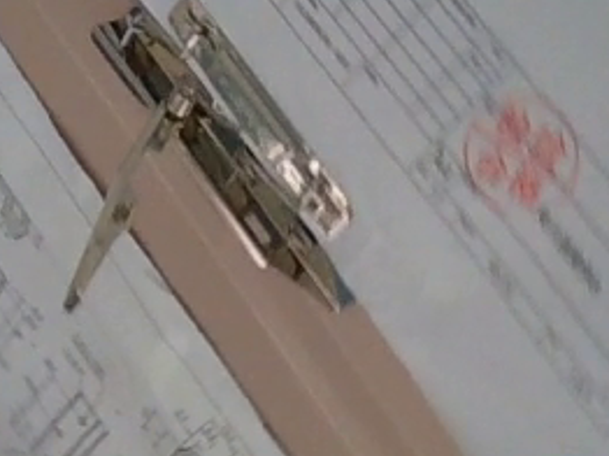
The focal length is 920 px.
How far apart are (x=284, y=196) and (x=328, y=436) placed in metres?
0.07

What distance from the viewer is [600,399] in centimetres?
18.8

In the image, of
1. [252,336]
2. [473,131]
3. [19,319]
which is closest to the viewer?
[473,131]

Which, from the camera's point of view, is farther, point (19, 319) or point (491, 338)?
point (19, 319)

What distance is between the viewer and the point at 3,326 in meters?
0.33

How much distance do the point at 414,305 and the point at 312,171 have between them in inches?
1.61

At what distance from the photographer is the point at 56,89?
0.28 m

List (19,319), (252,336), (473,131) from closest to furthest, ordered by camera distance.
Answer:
(473,131) → (252,336) → (19,319)

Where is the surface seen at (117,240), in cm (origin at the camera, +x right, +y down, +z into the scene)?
(-5.5, 0.4, 27.6)

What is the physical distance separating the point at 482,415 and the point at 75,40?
6.02 inches

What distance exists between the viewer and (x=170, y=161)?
25.3 cm

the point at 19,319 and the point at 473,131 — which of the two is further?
the point at 19,319

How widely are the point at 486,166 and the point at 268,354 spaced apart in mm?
87

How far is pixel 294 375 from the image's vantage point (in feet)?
0.80

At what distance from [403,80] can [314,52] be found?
24 millimetres

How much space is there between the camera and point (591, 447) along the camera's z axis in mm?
192

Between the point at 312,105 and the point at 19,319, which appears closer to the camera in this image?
the point at 312,105

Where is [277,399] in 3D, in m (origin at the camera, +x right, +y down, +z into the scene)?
(-0.007, 0.047, 0.249)

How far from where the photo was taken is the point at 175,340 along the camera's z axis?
271 millimetres

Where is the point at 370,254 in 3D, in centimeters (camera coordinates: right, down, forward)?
(1.6, 0.7, 21.8)

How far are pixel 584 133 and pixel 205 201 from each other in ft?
0.35

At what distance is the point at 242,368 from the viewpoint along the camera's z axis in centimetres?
25.5

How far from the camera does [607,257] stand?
18.1cm
